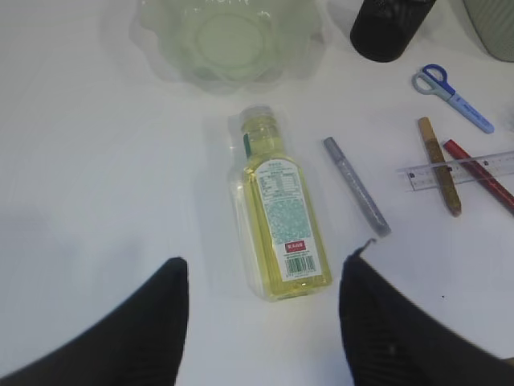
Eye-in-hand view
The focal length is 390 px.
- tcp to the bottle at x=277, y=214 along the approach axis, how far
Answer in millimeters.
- Estimated 232 millimeters.
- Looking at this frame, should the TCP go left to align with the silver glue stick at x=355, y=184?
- no
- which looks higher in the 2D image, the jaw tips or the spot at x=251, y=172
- The spot at x=251, y=172 is higher in the 2D image.
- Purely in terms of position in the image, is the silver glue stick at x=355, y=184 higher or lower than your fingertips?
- In the image, the silver glue stick at x=355, y=184 appears higher than the fingertips.
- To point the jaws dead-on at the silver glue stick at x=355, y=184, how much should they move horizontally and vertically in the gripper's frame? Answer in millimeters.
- Shift 107 millimeters to the right and 94 millimeters down.
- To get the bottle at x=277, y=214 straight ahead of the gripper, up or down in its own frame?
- For pointing at the bottle at x=277, y=214, the required vertical shift in the gripper frame is down.
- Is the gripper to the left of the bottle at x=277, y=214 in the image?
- yes
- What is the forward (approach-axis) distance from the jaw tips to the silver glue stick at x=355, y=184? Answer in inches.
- Close to 12.5 inches.
